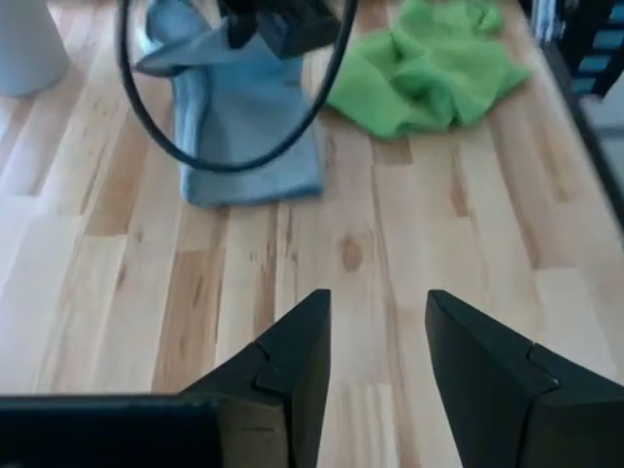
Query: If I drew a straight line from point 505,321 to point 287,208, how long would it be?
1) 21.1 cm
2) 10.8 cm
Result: 1
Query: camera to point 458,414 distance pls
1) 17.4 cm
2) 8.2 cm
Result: 2
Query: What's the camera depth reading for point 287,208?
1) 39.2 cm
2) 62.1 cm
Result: 1
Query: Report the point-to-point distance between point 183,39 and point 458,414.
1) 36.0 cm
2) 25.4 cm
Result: 1
